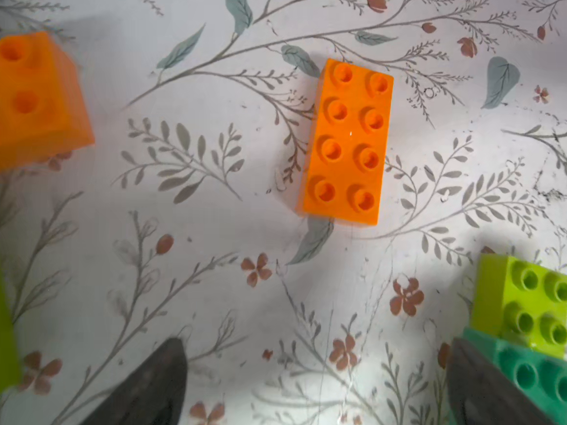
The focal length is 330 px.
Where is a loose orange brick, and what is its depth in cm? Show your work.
Position in the image: (347, 141)
Opposite edges: (337, 219), (363, 67)
Span in the image = √((363 − 337)² + (219 − 67)²) = 154 px
True span ≈ 6.3 cm
Distance = focal length × true span / span in the image = 330 × 6.3 / 154 = 13.5 cm
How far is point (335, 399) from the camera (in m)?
0.130
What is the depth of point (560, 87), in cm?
18.2
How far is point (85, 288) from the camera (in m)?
0.123
